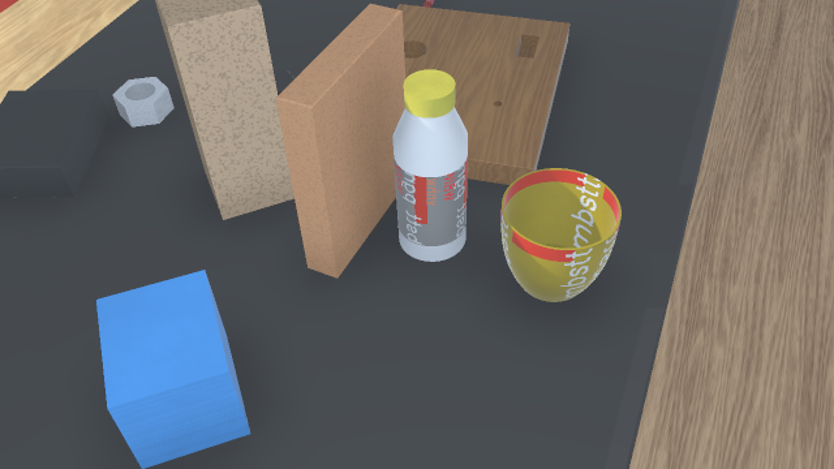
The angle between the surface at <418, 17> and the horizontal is 0°.
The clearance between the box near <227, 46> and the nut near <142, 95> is 8.0 cm.
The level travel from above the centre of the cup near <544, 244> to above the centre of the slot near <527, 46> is 24.6 cm.
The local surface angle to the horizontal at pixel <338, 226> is 90°.
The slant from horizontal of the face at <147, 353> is 0°.
